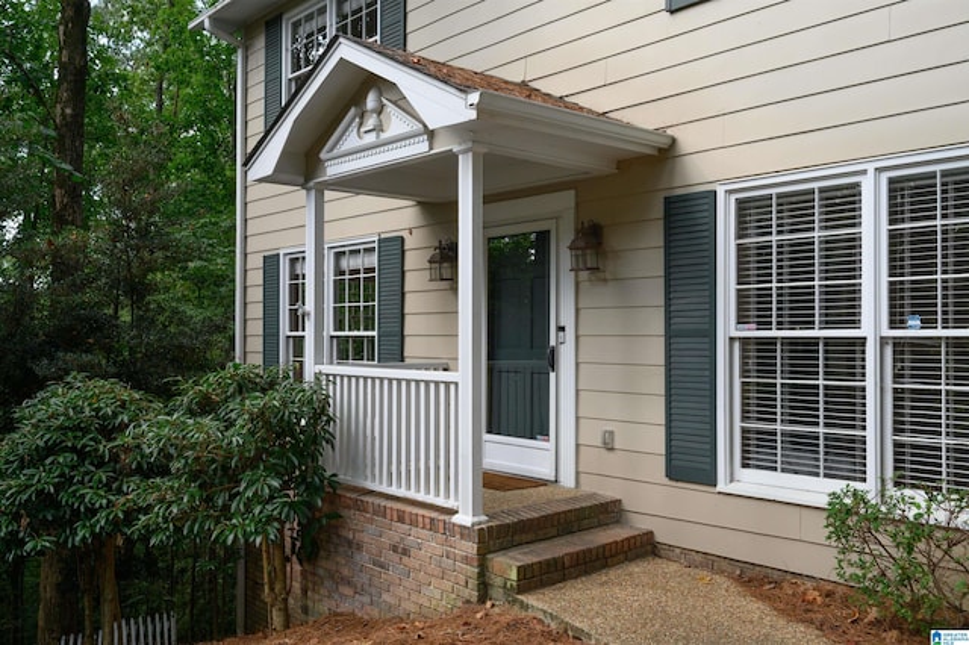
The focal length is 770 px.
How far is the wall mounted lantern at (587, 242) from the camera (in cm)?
527.5
